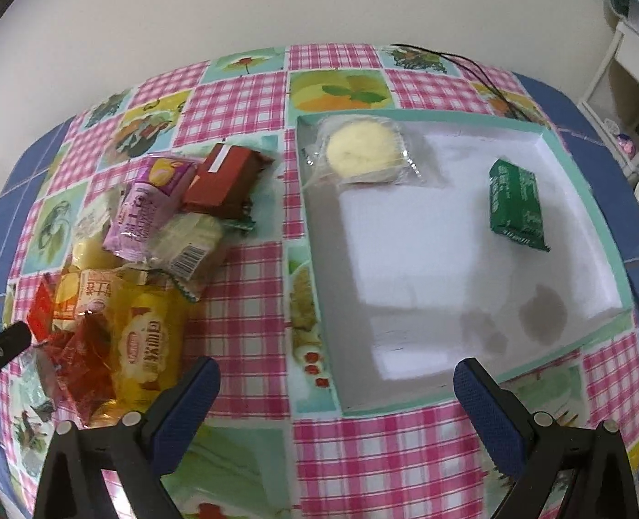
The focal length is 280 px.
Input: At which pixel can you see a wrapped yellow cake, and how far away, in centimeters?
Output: (362,149), 18.7cm
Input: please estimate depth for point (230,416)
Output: 15.4cm
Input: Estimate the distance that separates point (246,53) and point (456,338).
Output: 44.3cm
